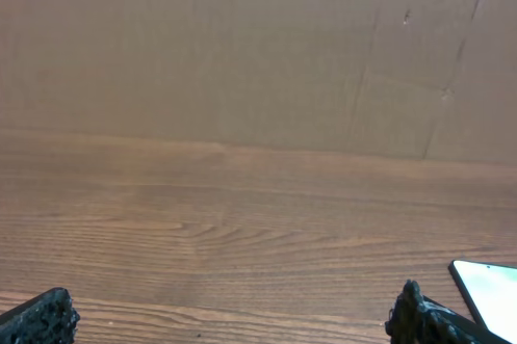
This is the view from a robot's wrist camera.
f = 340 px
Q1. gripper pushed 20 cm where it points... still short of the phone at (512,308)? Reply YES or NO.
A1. NO

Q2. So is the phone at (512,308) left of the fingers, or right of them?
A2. right

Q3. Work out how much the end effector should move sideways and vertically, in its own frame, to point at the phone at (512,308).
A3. 25.1 cm to the right and 16.3 cm down

